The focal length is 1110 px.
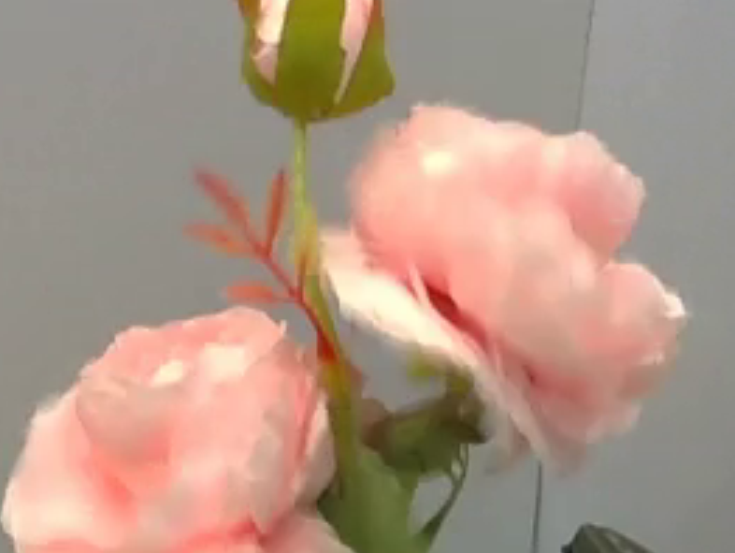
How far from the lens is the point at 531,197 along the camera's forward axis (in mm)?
187

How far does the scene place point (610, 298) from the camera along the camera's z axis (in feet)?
0.608

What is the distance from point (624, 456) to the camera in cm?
58.8

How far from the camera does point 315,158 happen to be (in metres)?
0.523

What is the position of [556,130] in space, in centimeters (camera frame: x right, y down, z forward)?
(9.3, -7.1, 56.9)

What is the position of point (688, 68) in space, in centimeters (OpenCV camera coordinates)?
(13.6, -8.7, 49.6)

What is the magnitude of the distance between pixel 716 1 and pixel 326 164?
17.8cm

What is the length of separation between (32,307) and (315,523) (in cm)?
36.4

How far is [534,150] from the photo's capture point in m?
0.195

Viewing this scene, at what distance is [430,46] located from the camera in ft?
1.713

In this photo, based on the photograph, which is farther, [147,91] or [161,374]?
[147,91]

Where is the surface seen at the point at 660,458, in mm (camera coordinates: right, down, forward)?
(147, 92, 560)

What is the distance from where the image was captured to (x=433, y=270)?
0.609 feet

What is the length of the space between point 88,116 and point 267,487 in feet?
1.142

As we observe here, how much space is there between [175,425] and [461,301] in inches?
2.03

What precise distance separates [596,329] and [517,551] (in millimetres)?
540

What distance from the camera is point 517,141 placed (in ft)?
0.646

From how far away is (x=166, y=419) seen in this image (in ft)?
0.545
